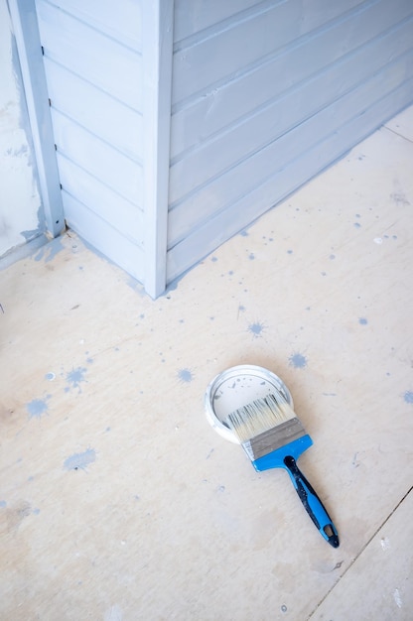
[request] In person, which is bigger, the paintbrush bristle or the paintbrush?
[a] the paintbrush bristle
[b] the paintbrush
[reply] [b]
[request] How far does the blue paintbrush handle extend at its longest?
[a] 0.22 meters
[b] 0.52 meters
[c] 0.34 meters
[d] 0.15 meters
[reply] [d]
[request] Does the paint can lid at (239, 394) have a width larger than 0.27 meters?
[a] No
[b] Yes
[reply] [a]
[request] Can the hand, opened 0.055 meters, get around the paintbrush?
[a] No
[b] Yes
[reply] [a]
